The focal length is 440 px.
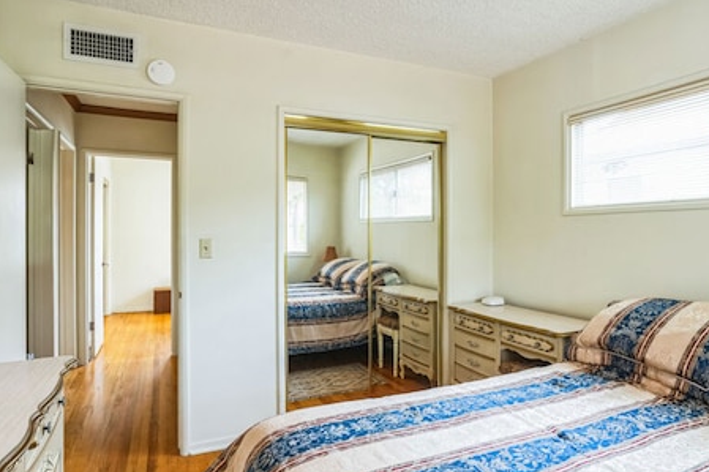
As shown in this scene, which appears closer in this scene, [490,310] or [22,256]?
[22,256]

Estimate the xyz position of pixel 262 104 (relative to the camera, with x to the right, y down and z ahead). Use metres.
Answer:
(-0.58, -0.86, 2.93)

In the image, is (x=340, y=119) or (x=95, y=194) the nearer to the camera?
(x=340, y=119)

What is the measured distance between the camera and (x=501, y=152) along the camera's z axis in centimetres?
349

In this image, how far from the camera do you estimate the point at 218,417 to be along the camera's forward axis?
2.86 metres

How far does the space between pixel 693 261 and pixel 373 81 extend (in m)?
2.31

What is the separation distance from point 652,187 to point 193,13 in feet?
9.34

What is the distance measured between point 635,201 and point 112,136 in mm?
4722

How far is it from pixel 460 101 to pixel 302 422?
2744mm

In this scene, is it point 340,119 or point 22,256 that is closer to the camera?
point 22,256

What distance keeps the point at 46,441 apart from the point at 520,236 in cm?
294

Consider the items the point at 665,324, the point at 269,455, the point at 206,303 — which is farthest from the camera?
the point at 206,303

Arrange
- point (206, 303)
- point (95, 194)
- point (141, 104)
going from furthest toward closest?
point (95, 194), point (141, 104), point (206, 303)

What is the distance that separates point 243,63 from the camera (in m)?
2.88

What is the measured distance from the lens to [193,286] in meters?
2.78

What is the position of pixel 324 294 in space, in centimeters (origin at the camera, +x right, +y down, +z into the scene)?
(-20, 42, 329)

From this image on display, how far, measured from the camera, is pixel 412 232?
352 centimetres

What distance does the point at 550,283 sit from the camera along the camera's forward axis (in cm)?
303

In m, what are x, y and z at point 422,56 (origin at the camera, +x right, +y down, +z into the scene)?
(0.50, -1.30, 3.12)

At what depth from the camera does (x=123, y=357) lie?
498 cm

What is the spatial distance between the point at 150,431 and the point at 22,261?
1.41 m

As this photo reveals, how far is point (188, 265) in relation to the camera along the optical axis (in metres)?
2.77

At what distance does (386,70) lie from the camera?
10.6ft
